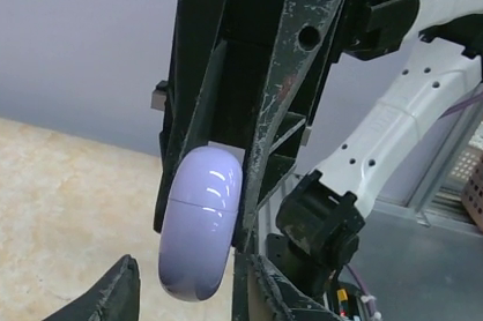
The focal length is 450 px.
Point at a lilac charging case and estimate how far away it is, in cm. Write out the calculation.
Location: (200, 218)
Edges: (182, 300), (215, 148)
Apparent span = sqrt((215 - 182)^2 + (300 - 148)^2) = 156 px
True span ≈ 4.5 cm
Depth = focal length * true span / apparent span = 450 * 4.5 / 156 = 13.0 cm
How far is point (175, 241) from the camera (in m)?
0.123
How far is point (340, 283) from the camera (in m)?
0.602
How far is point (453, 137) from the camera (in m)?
0.746
